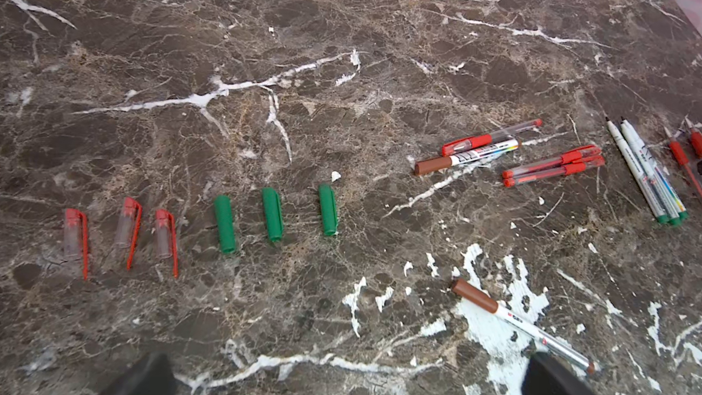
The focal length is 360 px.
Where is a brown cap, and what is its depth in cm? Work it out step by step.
Position in the image: (460, 287)
Edge pixels: (454, 283), (498, 308)
Size in pixels = √((498 - 454)² + (308 - 283)²) = 51 px
Real size ≈ 4.4 cm
Distance from the camera = focal length × real size / size in pixels = 360 × 4.4 / 51 = 31.1 cm
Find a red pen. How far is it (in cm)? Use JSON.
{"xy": [478, 140], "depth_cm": 39.8}
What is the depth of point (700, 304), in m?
0.39
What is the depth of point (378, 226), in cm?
33.5
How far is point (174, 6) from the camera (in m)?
0.38
